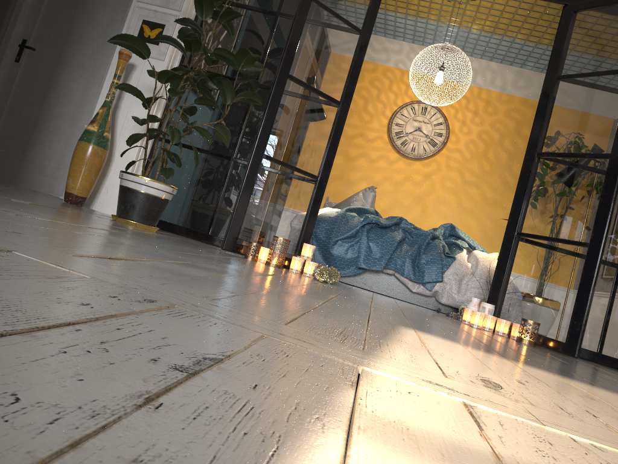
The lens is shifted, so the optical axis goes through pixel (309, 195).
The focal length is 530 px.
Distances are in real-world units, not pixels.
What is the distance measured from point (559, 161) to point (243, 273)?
2.39 meters

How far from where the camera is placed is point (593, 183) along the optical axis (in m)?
3.23

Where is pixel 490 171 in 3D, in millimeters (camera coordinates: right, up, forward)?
(2133, 276, 6258)

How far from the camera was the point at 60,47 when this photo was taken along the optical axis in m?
4.45

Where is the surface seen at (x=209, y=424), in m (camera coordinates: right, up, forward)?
(-0.08, -0.17, 0.41)

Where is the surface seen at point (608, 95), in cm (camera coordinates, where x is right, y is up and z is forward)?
(186, 62, 332)

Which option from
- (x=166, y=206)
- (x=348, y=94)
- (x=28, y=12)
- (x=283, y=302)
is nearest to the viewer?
(x=283, y=302)

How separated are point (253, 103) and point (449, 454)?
3383mm

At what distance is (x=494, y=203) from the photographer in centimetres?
620

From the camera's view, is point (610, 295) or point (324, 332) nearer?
point (324, 332)

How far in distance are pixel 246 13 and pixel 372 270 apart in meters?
2.19

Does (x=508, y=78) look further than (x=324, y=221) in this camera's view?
Yes

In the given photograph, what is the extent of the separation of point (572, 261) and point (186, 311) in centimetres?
293

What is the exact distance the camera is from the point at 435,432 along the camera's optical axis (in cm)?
58

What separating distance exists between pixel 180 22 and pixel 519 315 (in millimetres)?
2848

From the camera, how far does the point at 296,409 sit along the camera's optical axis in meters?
0.51

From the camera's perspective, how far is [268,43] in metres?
3.98

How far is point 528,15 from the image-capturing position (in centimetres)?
522

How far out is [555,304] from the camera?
10.5 ft

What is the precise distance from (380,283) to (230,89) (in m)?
1.84

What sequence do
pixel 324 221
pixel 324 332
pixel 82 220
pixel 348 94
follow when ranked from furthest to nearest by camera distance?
pixel 324 221 > pixel 348 94 > pixel 82 220 > pixel 324 332

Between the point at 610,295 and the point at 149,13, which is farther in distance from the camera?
the point at 149,13

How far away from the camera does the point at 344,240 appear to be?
409cm
